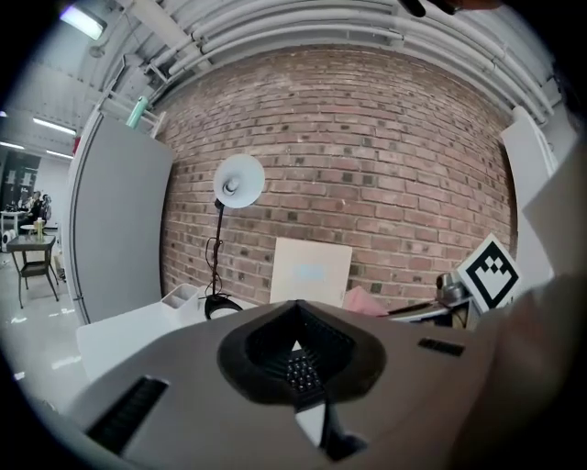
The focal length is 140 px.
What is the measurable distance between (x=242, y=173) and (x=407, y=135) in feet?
2.327

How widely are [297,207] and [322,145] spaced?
0.948ft

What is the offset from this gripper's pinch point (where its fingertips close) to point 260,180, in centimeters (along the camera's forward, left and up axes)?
(27.2, 10.8, 21.2)

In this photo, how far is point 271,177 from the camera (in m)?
0.558

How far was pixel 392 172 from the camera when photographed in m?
0.458

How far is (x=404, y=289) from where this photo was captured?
17.40 inches

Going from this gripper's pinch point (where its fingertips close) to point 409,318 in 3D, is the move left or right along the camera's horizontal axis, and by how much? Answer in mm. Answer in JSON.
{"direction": "right", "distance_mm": 113}

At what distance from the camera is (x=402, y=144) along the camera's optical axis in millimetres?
442

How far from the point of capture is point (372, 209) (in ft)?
1.563

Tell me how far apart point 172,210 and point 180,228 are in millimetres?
145

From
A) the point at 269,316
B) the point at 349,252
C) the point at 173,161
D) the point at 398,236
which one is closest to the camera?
the point at 269,316

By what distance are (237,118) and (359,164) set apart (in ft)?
2.277

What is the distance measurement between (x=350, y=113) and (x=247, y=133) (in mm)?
508

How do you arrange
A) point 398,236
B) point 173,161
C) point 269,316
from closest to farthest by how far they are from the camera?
point 269,316 < point 398,236 < point 173,161

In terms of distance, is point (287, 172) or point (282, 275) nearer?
point (282, 275)

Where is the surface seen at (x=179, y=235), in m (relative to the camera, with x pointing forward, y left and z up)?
(0.675, 0.681, -0.006)

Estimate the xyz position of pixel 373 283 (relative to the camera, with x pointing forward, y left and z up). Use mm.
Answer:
(471, -300, -187)

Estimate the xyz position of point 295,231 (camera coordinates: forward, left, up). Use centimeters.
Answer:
(53.6, -0.3, 1.0)

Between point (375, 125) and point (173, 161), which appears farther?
point (173, 161)

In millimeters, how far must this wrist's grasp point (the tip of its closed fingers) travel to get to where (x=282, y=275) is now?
334

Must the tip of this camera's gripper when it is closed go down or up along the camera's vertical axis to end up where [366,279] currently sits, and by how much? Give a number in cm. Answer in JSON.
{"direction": "down", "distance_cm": 11.8}

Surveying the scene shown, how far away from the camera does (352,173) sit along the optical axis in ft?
1.614

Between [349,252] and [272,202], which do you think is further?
[272,202]

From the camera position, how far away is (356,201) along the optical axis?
0.490 metres

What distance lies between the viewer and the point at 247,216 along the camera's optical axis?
57.9 cm

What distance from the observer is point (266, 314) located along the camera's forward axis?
7.9 centimetres

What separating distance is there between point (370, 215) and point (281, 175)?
38.8cm
